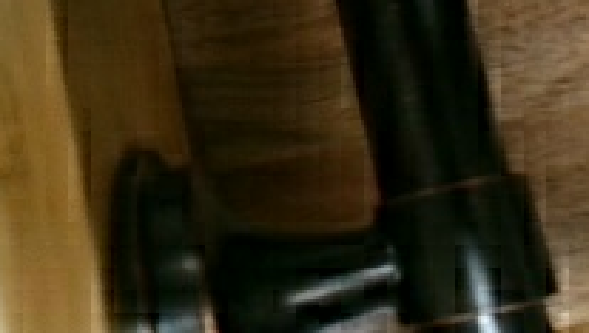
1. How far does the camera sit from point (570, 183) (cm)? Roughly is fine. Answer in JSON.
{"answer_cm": 20}
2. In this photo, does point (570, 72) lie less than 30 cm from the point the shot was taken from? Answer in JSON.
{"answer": true}
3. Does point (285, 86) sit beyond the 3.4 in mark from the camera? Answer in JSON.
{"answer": true}
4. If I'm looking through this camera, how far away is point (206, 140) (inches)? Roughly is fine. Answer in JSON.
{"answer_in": 8}
